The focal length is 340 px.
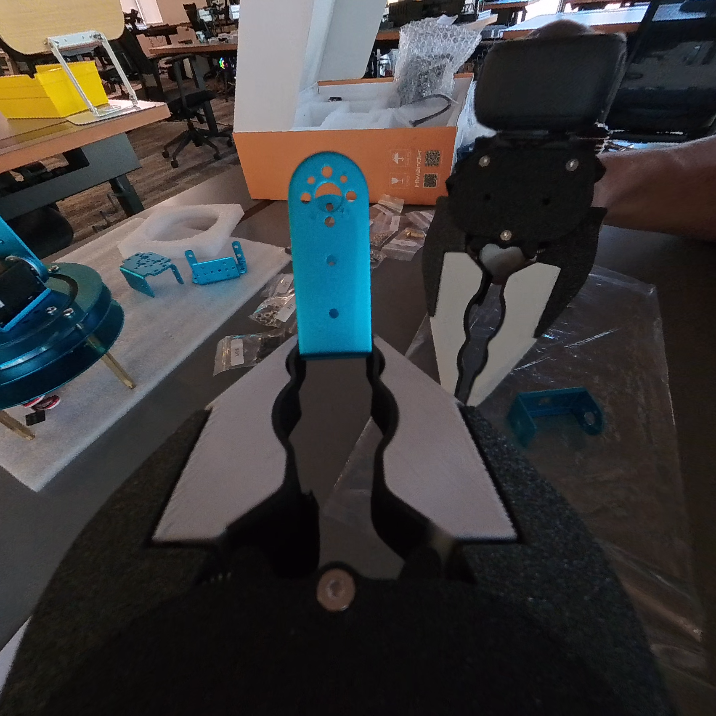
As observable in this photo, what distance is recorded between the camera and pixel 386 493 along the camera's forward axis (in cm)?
7.1

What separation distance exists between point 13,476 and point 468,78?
768 mm

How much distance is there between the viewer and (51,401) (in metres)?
0.24

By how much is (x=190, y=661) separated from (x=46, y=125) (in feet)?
4.67

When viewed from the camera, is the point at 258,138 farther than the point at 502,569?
Yes

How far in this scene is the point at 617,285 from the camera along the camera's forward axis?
1.061 ft

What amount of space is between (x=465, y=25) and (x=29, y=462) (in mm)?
2867

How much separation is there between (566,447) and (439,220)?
0.528 feet

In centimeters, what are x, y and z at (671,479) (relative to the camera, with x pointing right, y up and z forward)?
(17.6, -7.0, 20.0)

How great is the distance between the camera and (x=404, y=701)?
4.0cm

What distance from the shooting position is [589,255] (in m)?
0.19

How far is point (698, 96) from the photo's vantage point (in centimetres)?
164.3

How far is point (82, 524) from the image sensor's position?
0.19 metres

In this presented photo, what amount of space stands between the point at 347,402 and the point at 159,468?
0.579 feet

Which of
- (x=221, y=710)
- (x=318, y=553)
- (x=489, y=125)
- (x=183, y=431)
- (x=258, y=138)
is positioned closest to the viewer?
(x=221, y=710)

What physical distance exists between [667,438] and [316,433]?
0.22 meters

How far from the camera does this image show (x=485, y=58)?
0.411 ft

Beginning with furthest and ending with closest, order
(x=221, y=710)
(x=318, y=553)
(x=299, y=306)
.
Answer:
1. (x=318, y=553)
2. (x=299, y=306)
3. (x=221, y=710)

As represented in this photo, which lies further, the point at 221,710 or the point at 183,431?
the point at 183,431

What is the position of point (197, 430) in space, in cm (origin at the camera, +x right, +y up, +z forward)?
(-4.1, -1.9, 8.3)

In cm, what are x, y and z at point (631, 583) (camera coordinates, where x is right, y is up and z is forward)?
(13.0, -10.8, 16.5)

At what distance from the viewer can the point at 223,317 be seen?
1.032 ft

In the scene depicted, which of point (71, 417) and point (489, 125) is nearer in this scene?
point (489, 125)
